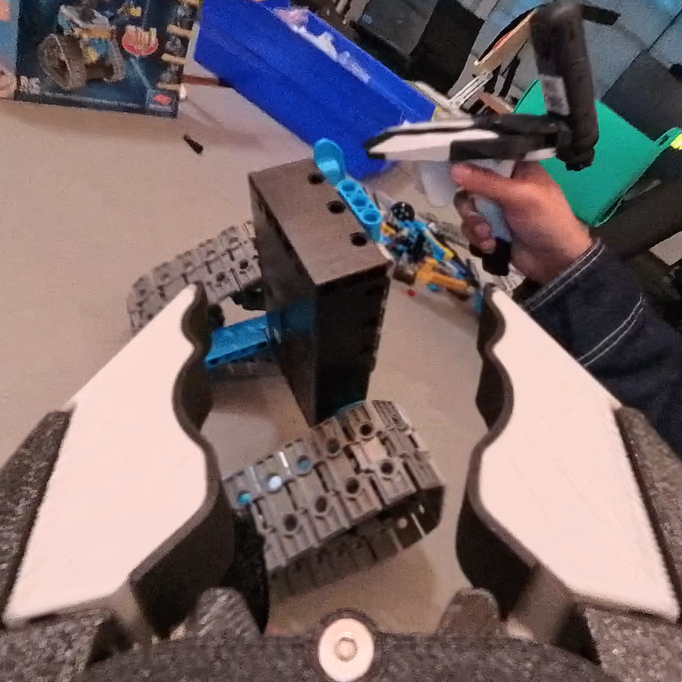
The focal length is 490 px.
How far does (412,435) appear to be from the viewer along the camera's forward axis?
18.0 cm

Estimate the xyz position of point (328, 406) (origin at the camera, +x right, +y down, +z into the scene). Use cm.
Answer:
(-0.4, 2.5, 18.8)

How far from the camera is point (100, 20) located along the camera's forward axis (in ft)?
1.203

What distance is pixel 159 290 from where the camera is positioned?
23.4 centimetres

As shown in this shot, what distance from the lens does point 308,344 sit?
0.529 ft

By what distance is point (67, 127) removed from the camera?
36.6 centimetres

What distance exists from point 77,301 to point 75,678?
240mm

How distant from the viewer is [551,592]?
63mm

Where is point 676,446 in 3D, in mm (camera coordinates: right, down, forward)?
(278, 86, 395)

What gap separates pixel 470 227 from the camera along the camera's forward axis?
1.450ft

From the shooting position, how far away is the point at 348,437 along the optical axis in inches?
6.88
